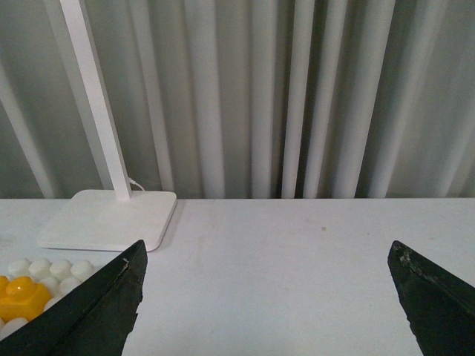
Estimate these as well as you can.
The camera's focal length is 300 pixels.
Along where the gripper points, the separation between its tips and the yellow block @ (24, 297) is 0.15 m.
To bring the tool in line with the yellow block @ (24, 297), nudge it left.
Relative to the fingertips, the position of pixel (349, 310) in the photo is lower.
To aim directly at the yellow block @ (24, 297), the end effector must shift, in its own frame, down.
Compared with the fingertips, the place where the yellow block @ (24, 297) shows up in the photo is lower.
